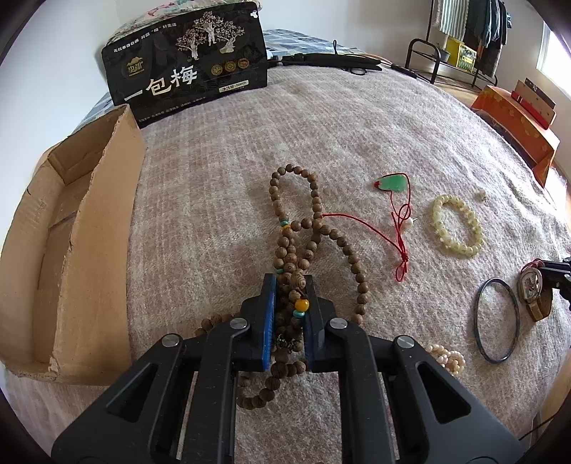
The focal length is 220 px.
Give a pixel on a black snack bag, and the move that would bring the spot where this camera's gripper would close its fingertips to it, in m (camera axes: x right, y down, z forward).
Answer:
(188, 60), offset (-0.136, -0.265, 0.090)

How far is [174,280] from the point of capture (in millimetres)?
127

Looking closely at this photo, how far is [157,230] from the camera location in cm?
14.9

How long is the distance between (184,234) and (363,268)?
12.3 centimetres

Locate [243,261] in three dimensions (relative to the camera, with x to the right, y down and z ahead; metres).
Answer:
(-0.026, 0.022, 0.134)

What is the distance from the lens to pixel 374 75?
341 mm

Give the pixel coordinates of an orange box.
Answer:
[517, 121]

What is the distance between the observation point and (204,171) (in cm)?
18.2

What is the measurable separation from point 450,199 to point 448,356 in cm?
13.2

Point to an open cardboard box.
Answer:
(71, 232)

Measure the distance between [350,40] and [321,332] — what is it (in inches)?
78.66

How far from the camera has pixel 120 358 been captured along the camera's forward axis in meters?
0.081

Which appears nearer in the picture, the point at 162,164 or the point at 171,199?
the point at 171,199

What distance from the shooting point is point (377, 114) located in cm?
23.5

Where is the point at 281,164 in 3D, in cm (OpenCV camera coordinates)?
(-0.4, -5.1, 18.1)

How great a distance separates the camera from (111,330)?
0.084m

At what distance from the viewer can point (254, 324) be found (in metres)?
0.079

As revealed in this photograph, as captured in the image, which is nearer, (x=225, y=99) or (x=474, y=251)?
(x=474, y=251)

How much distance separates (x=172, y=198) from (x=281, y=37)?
1.078 meters

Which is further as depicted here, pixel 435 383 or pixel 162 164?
pixel 162 164

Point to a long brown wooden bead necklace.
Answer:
[296, 213]
